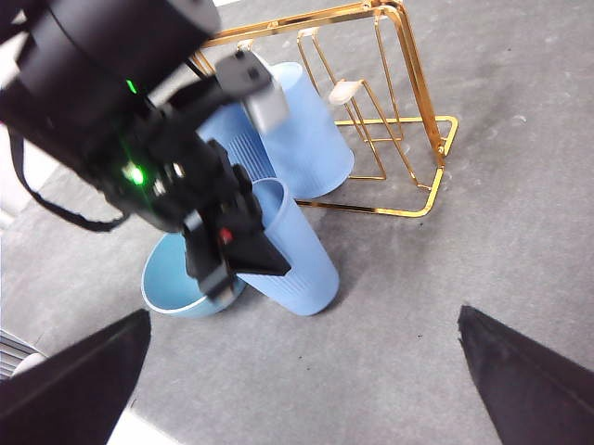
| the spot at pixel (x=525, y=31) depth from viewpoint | 46.6 cm. |
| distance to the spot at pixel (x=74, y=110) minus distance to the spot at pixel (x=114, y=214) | -44.4 cm. |
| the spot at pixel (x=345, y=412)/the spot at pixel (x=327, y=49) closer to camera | The spot at pixel (x=345, y=412). |
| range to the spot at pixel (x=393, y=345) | 33.2 cm. |
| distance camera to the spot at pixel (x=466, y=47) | 49.5 cm. |
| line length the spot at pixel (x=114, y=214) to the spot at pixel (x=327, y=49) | 41.1 cm. |
